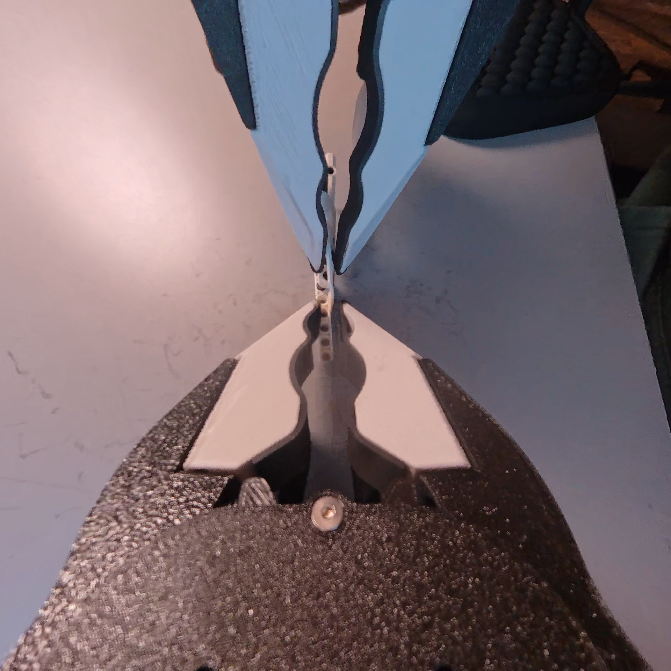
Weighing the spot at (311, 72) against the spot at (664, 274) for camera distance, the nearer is the spot at (311, 72).
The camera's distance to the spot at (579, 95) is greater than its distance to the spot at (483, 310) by 3.9 cm.
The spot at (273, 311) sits 16.0 cm from the camera.
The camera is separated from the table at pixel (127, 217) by 16.6 cm.
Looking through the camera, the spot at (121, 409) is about 13.8 cm away.
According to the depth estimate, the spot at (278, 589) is 4.3 cm from the camera.
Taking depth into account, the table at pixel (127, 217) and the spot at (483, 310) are 22.1 cm apart.
